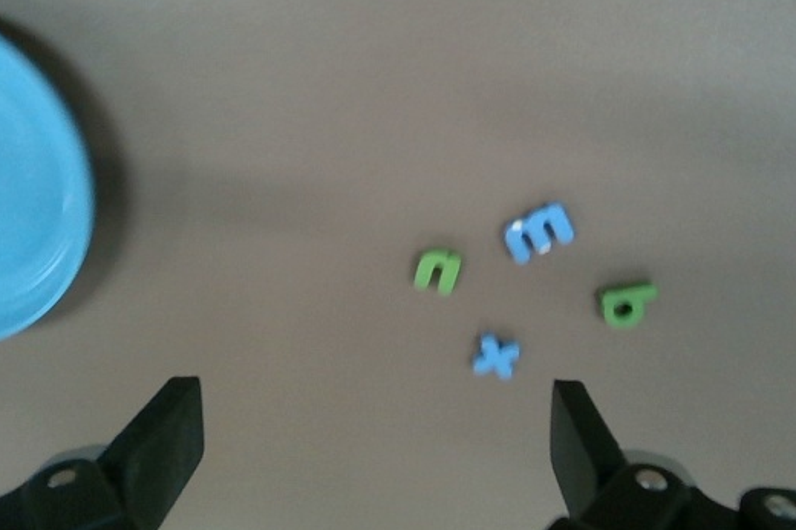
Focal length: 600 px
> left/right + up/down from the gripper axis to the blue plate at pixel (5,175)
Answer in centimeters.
Left 22.6 centimeters; up 5.4 centimeters.
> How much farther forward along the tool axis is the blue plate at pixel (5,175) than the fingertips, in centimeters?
Roughly 18.1 centimeters.
